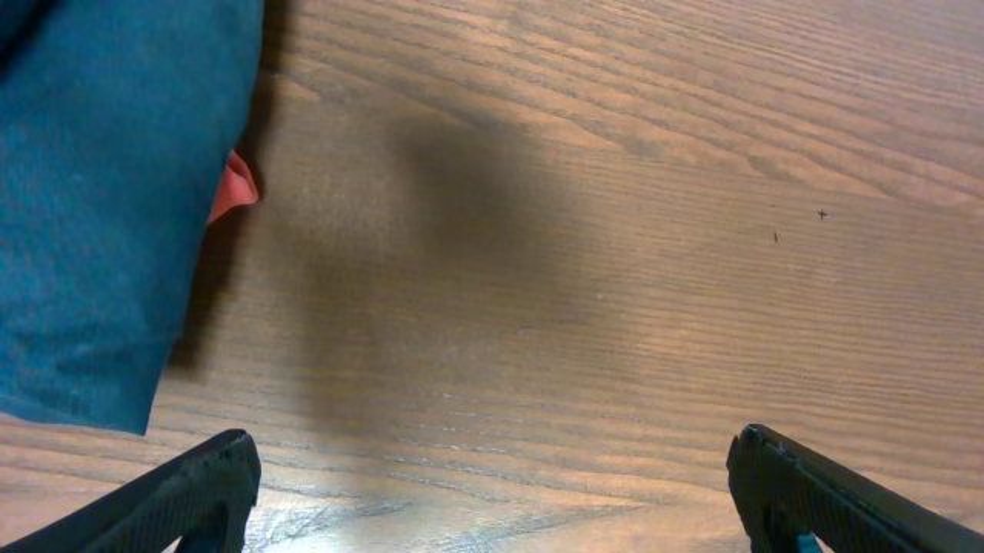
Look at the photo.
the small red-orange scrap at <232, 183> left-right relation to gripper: left
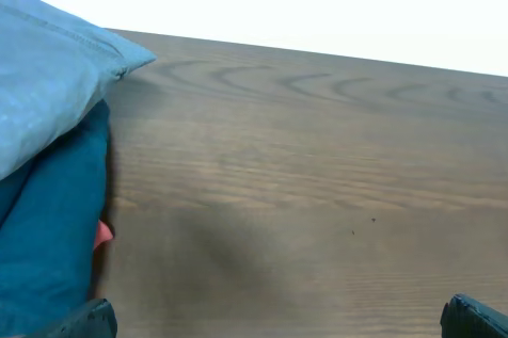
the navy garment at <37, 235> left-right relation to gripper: left
